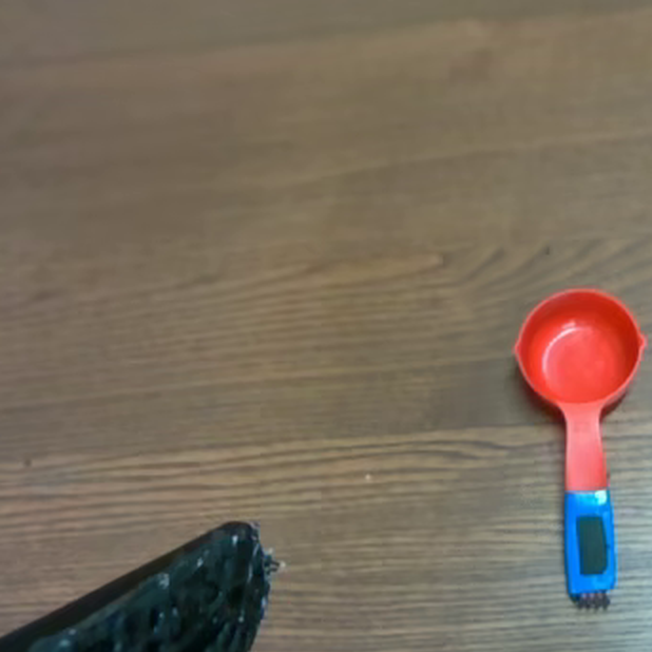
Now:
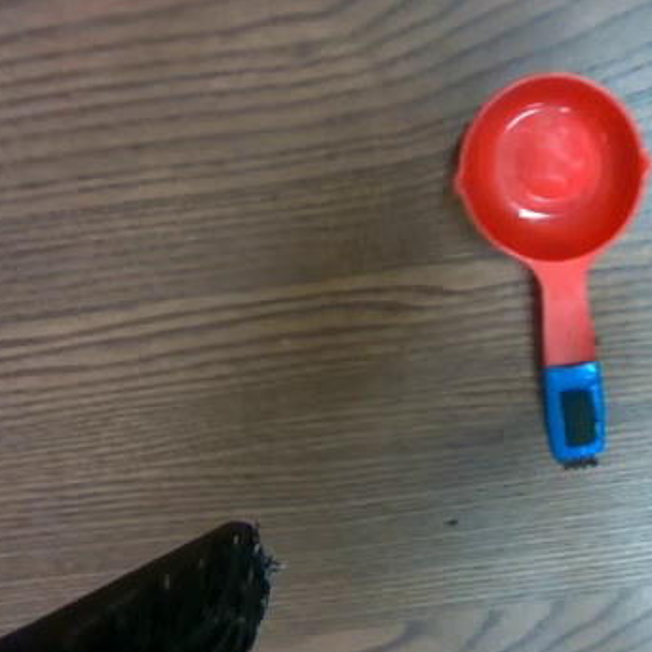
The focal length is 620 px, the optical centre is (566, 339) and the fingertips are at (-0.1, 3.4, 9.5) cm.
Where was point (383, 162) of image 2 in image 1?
[468, 361]
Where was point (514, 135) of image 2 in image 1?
[558, 344]
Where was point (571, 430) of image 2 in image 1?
[584, 557]
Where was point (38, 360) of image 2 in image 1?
[189, 478]
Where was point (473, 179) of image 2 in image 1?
[525, 349]
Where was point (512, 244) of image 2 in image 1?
[546, 391]
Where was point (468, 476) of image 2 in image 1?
[488, 612]
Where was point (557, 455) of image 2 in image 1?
[572, 589]
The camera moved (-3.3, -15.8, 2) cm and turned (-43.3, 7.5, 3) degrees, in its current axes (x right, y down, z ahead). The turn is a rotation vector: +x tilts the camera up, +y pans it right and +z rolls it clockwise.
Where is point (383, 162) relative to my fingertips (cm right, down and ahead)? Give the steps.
In image 1: (468, 361)
Lens distortion: small
With the camera's turn undone = (468, 361) rotated by (43.3, -7.5, -3) degrees = (316, -205)
Disparity in y = -205 - 162 = -367 px
Pixels from centre = -205 - 339 = -544 px
Depth = (focal length × move down - pixels from centre × move ahead) / disparity = (620 × (-15.8) - (-544) × 2) / (-367) = (-9796 - (-1088)) / (-367) = -8708 / (-367) = 23.7 cm
Right of the camera = (x - centre x) × depth / focal length = (383 - 566) × 23.7 / 620 = -7.0 cm
Down from the camera = (y - centre y) × depth / focal length = (162 - 339) × 23.7 / 620 = -6.8 cm
From the fingertips = (right, down, depth) - fingertips = (-7.0, -6.8, 23.7) - (-0.1, 3.4, 9.5) = (-6.9, -10.2, 14.2) cm
Between the fingers? no
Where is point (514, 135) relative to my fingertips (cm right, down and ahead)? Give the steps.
In image 1: (558, 344)
Lens distortion: small
With the camera's turn undone = (558, 344) rotated by (43.3, -7.5, -3) degrees = (438, -237)
Disparity in y = -237 - 135 = -372 px
Pixels from centre = -237 - 339 = -576 px
Depth = (focal length × move down - pixels from centre × move ahead) / disparity = (620 × (-15.8) - (-576) × 2) / (-372) = (-9796 - (-1152)) / (-372) = -8644 / (-372) = 23.2 cm
Right of the camera = (x - centre x) × depth / focal length = (514 - 566) × 23.2 / 620 = -1.9 cm
Down from the camera = (y - centre y) × depth / focal length = (135 - 339) × 23.2 / 620 = -7.6 cm
From the fingertips = (right, down, depth) - fingertips = (-1.9, -7.6, 23.2) - (-0.1, 3.4, 9.5) = (-1.8, -11.0, 13.7) cm
Between the fingers? no
